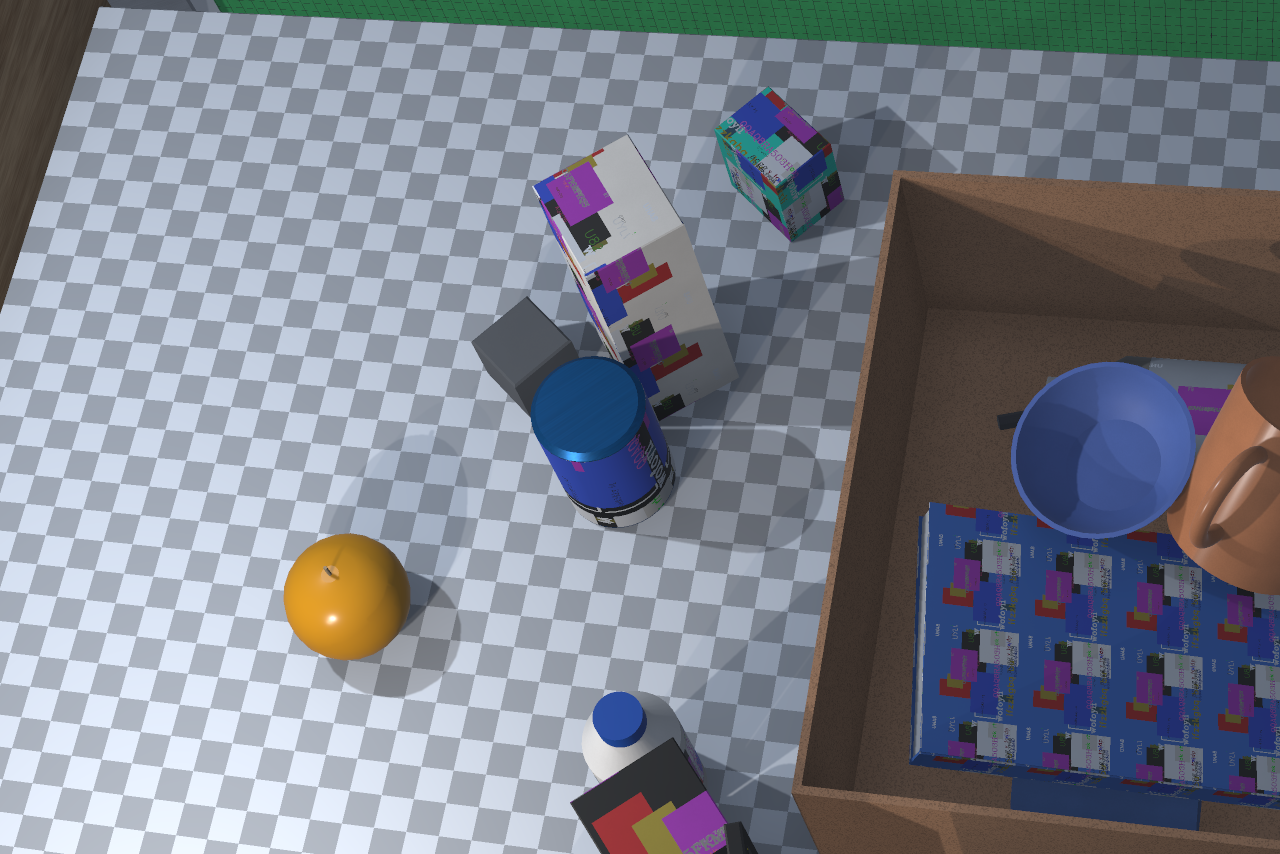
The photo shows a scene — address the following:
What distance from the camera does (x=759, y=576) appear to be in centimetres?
170.2

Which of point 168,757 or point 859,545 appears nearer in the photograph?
point 859,545

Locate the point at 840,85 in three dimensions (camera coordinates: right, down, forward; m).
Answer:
(0.141, -0.239, 1.855)

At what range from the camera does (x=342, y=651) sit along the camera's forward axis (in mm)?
1688

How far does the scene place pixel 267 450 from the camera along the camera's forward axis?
1816 mm

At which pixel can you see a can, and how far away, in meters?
[603, 441], 1.642 meters

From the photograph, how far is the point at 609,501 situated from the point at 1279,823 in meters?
0.46

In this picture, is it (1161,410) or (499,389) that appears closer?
(1161,410)

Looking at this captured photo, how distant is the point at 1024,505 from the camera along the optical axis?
66.30 inches

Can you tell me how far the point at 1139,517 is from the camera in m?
1.52

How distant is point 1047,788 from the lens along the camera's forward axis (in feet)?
5.01

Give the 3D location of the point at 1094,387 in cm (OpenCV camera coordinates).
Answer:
(26.7, -2.3, 155.4)

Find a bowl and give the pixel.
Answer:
(1103,450)

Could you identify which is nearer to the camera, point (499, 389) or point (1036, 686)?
point (1036, 686)

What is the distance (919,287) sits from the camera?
5.637 feet

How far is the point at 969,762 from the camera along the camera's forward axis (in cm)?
148.1

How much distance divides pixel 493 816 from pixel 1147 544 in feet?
1.46

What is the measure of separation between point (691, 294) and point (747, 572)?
187 mm

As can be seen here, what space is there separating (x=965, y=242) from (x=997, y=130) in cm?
17.1
